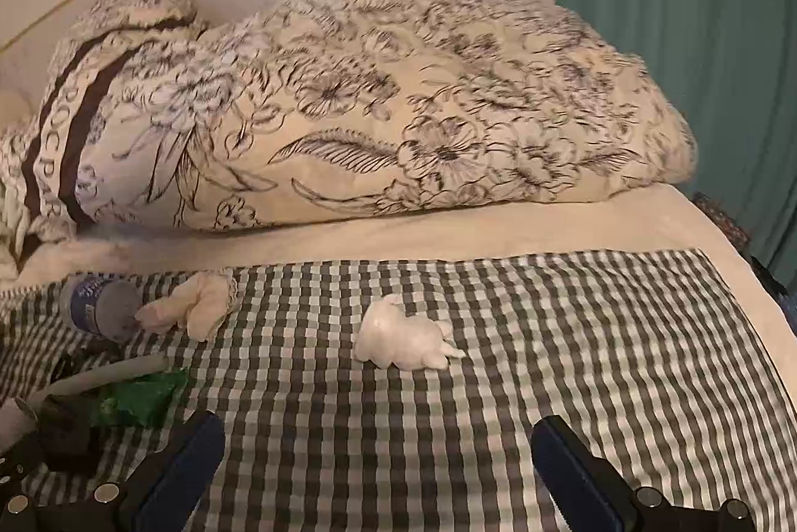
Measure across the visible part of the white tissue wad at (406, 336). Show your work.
True size ≈ 8.4 cm
Endpoints: (361, 322), (466, 356)
Size in pixels = √((466 - 361)² + (356 - 322)²) = 110 px
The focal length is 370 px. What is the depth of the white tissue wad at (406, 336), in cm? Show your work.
Depth = focal length · true size / size in pixels = 370 · 8.4 / 110 = 28.3 cm
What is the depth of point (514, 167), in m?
0.384
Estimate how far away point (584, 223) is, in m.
0.397
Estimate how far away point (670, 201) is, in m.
0.441
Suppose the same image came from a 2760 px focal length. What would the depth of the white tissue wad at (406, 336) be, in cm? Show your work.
Depth = focal length · true size / size in pixels = 2760 · 8.4 / 110 = 210.8 cm
